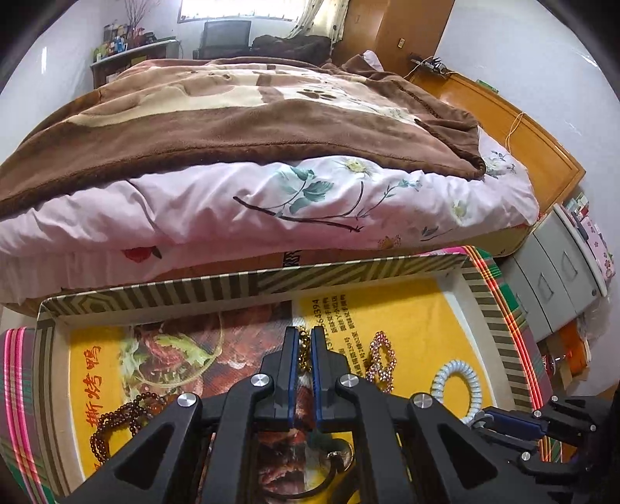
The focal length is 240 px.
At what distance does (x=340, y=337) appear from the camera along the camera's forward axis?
14.6cm

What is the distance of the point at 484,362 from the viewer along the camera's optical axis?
0.153 metres

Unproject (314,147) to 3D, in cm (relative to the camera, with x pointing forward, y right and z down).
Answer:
(37.2, 1.3, -21.4)

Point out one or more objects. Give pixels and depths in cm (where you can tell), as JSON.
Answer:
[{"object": "brown blanket", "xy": [233, 116], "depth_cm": 39.6}, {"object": "floral quilt", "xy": [310, 202], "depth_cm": 32.1}, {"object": "gold chain", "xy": [304, 354]}, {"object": "shallow striped box", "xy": [271, 281], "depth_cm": 13.2}]

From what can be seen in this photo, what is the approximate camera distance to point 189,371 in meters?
0.114

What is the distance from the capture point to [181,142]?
0.307 m

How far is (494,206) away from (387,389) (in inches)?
25.83

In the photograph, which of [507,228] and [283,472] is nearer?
[283,472]

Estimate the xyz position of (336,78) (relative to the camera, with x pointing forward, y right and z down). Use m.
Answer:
(1.011, 0.170, -1.085)

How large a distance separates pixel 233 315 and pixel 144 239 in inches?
8.86

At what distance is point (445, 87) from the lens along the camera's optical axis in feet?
3.566

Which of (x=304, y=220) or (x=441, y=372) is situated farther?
(x=304, y=220)

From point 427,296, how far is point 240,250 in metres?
0.248

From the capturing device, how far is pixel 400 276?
168mm

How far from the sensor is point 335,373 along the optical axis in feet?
0.281

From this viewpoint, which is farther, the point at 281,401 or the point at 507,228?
the point at 507,228

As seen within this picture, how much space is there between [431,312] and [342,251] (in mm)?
224

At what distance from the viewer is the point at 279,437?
104mm
